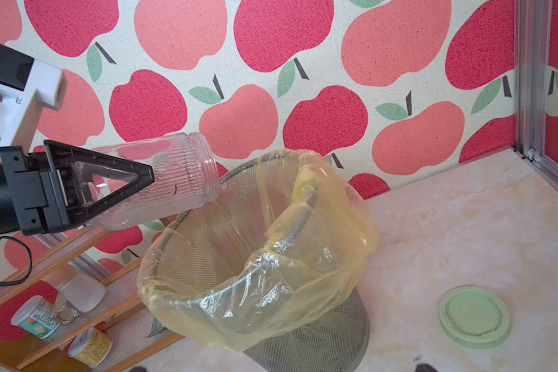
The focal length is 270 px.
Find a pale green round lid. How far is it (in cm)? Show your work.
Location: (475, 316)
Opposite edges: (475, 286), (475, 348)
Size in the image = 348 - 286 = 62 px
Physical size: about 8.4 cm
Depth = focal length * physical size / size in the image = 270 * 8.4 / 62 = 36.6 cm
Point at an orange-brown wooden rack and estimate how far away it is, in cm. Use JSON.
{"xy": [53, 366], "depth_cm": 64.9}
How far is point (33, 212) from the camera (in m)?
0.205
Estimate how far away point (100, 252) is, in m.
0.882
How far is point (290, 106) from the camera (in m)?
0.589
